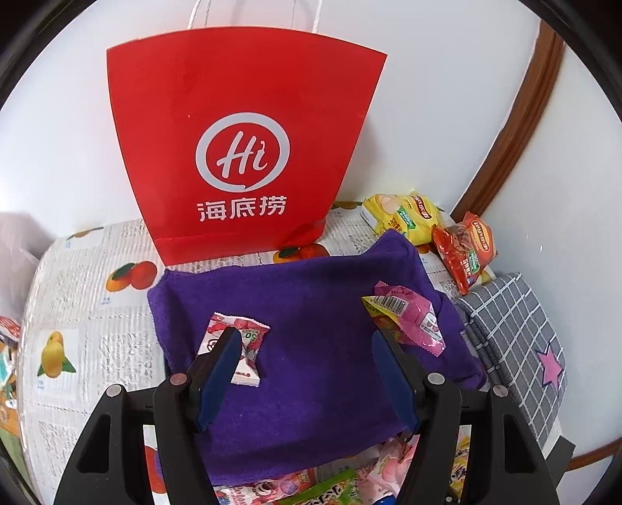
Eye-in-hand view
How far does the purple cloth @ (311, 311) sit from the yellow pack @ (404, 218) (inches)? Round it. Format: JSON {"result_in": 8}
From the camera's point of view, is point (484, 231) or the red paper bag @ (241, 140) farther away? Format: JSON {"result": "point (484, 231)"}
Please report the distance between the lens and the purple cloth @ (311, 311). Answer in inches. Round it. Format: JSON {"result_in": 11}
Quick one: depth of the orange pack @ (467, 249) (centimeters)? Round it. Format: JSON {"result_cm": 34}
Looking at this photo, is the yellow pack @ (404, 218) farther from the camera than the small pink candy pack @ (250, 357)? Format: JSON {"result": true}
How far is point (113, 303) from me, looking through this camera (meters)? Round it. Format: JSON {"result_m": 0.23}
